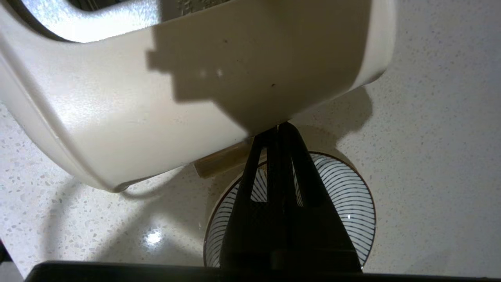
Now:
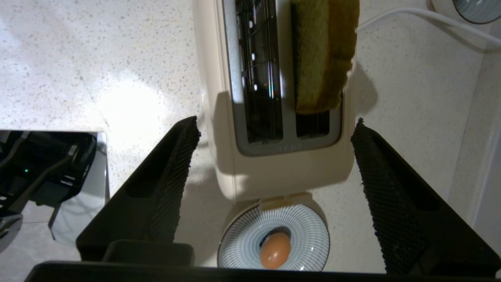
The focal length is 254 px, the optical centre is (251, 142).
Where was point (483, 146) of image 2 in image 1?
out of view
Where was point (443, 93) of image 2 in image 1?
out of view
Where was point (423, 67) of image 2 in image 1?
out of view
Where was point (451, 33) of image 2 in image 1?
out of view
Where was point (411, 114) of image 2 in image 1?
out of view
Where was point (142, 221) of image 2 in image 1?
on the gripper
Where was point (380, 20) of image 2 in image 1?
out of view
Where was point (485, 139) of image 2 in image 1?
out of view
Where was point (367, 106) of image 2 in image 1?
out of view
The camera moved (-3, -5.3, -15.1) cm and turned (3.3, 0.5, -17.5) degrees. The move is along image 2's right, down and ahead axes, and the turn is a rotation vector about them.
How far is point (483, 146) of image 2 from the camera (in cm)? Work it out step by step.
In image 1: out of view, so can't triangulate
Depth: about 44.1 cm
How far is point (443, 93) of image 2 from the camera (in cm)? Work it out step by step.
In image 1: out of view, so can't triangulate
Depth: about 43.8 cm
